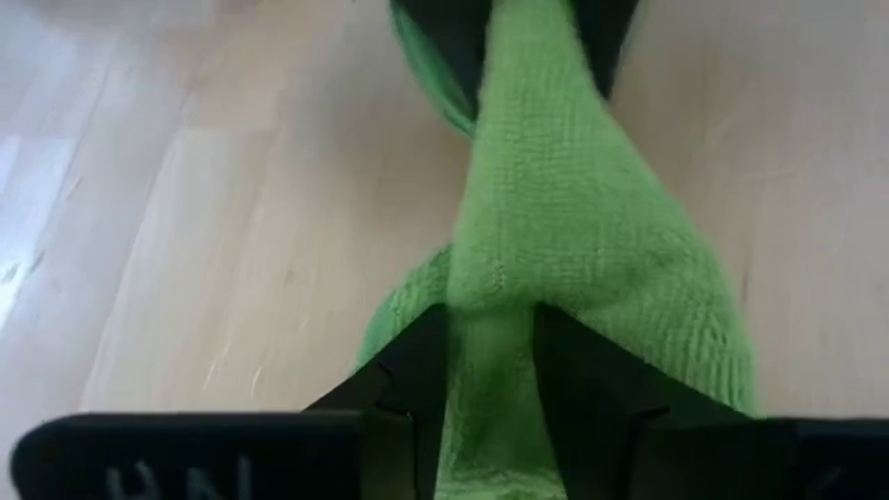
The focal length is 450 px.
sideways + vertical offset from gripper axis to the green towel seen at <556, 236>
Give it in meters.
right 0.015 m, up 0.024 m
